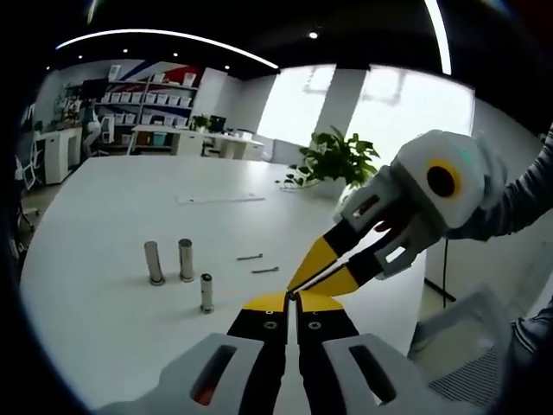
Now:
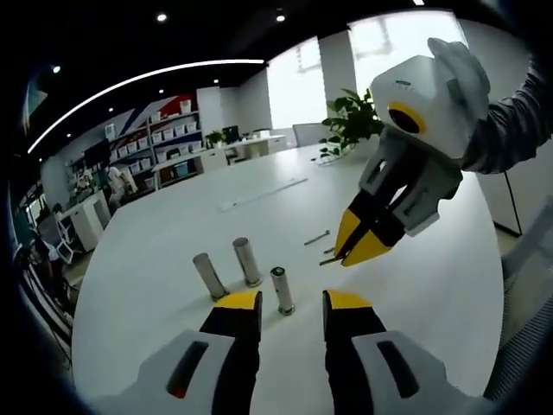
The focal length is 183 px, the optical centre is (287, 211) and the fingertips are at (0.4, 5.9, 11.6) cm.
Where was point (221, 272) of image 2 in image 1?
[162, 261]
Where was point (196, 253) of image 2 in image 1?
[147, 239]
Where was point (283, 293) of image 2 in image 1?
[207, 295]
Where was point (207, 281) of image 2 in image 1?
[151, 266]
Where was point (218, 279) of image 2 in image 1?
[159, 267]
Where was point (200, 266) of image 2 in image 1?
[148, 252]
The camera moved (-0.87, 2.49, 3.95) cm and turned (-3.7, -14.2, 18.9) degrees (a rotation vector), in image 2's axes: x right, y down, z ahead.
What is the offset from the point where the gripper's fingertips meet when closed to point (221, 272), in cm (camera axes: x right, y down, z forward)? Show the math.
Match in image 1: (162, 261)
Lens distortion: too large to triangulate
Depth by eye: about 24.4 cm
Right of the camera: about -9.7 cm
Down from the camera: about 8.9 cm
Offset = (right, down, depth) - fingertips = (-9.7, 8.9, 24.4) - (0.4, 5.9, 11.6) = (-10.1, 3.0, 12.8) cm
Between the fingers? no
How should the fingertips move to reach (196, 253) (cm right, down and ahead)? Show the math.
Match in image 1: (147, 239)
Lens distortion: too large to triangulate
Depth by eye: about 28.9 cm
Right of the camera: about -16.2 cm
Down from the camera: about 7.4 cm
Offset = (right, down, depth) - fingertips = (-16.2, 7.4, 28.9) - (0.4, 5.9, 11.6) = (-16.6, 1.5, 17.3) cm
Between the fingers? no
